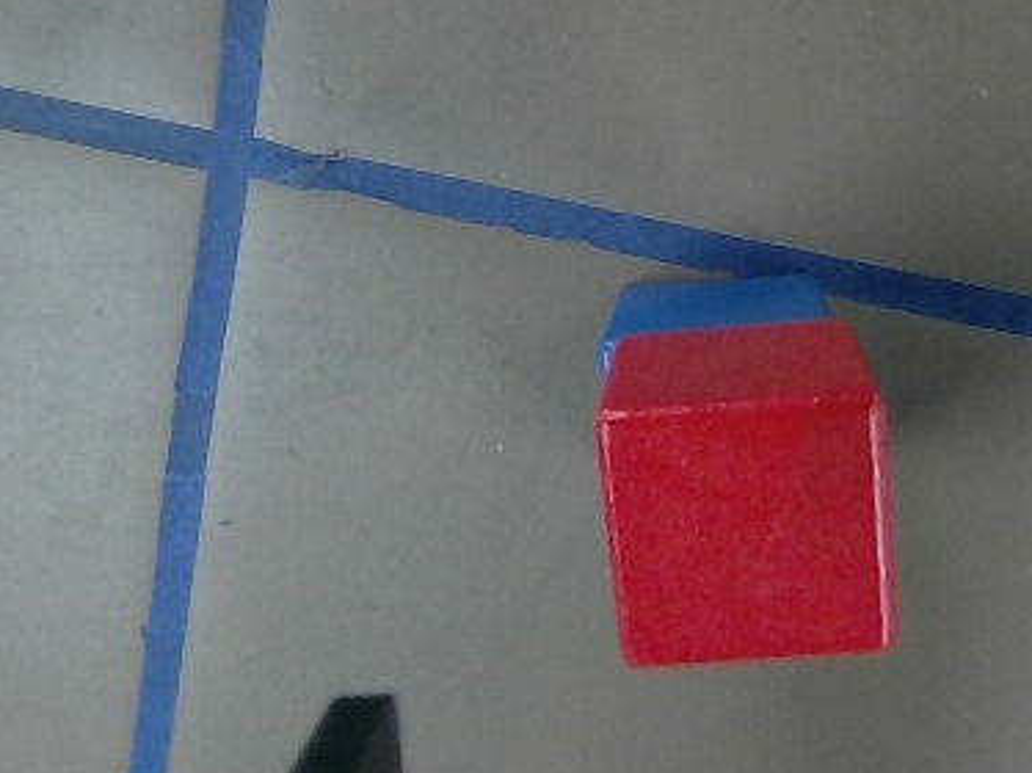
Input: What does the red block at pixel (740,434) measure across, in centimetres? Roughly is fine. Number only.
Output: 5
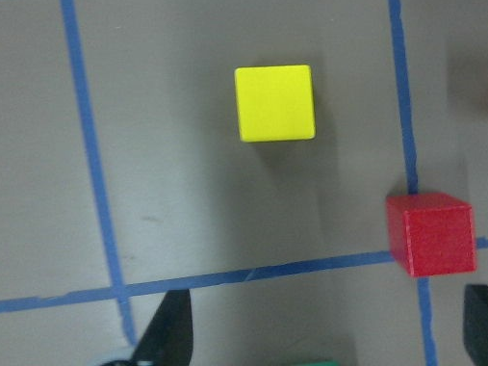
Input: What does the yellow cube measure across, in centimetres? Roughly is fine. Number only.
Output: 5
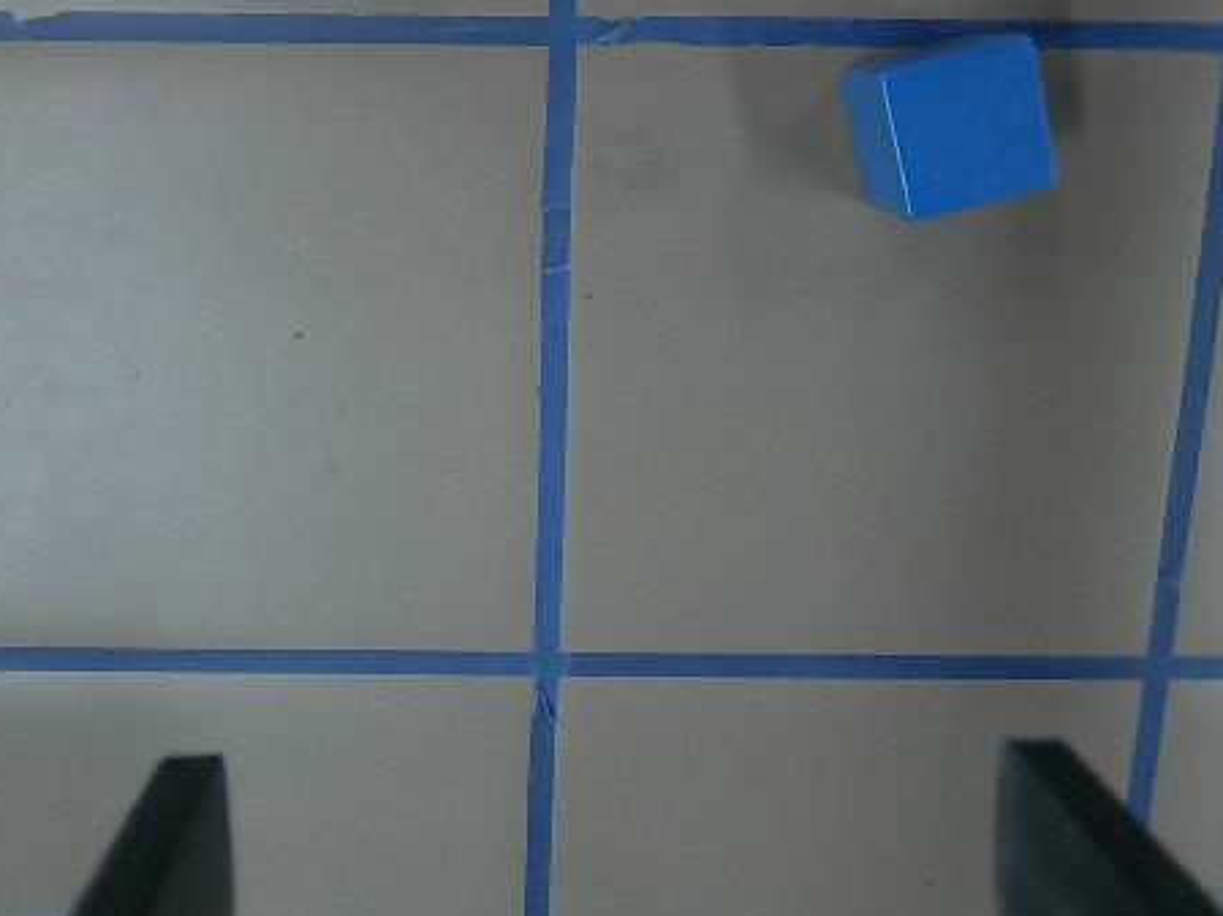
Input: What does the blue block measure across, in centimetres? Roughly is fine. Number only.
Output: 6
